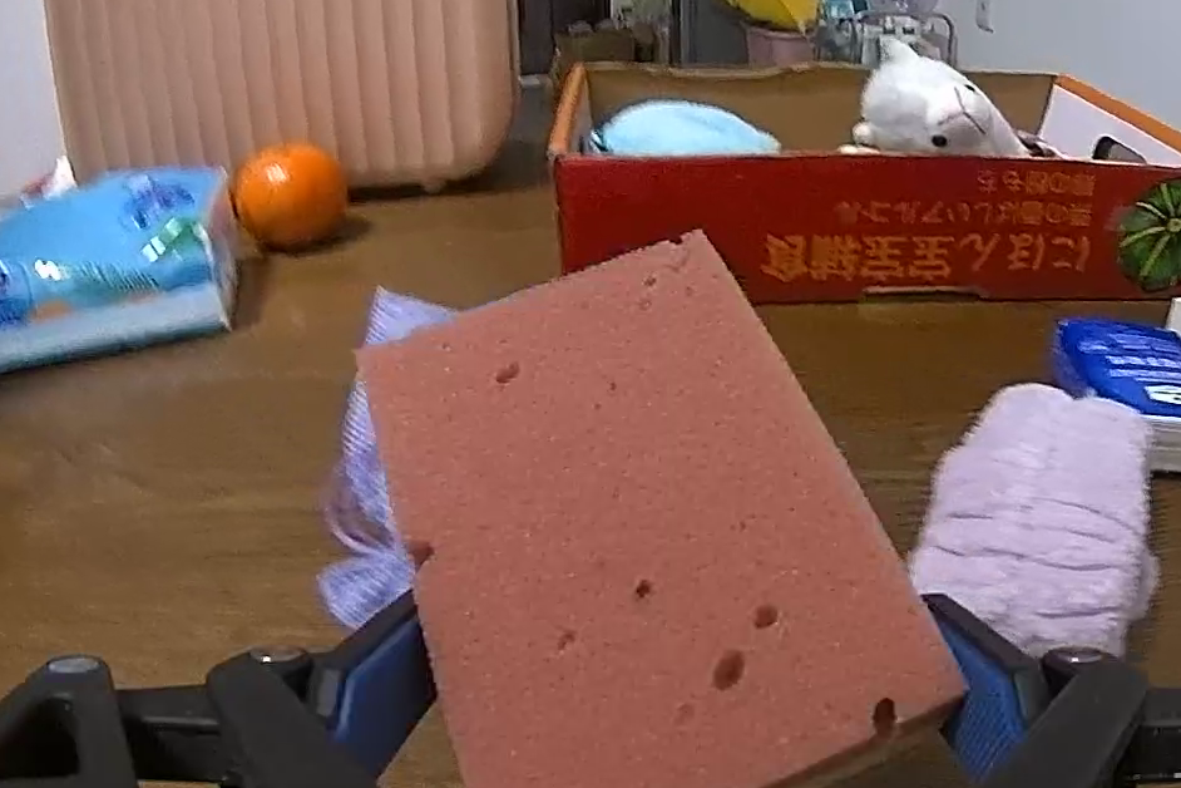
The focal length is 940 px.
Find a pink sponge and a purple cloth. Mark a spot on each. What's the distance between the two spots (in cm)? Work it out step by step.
Pink sponge: pixel (676, 622), depth ≈ 12.4 cm
Purple cloth: pixel (1032, 537), depth ≈ 20.1 cm
Gap across the image ≈ 8.0 cm
Depth gap = 20.1 - 12.4 = 7.7 cm
Total distance = √(gap across the image² + depth gap²) = √(8.0² + 7.7²) = 11.1 cm
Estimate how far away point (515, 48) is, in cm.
54.9
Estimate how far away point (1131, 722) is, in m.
0.09
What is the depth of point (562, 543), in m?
0.13
